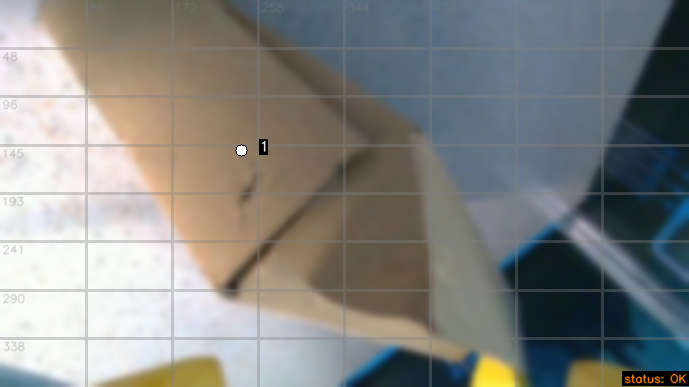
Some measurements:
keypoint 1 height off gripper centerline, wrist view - 3.0 cm up
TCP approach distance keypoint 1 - 4.9 cm
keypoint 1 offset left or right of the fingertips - 4.0 cm left
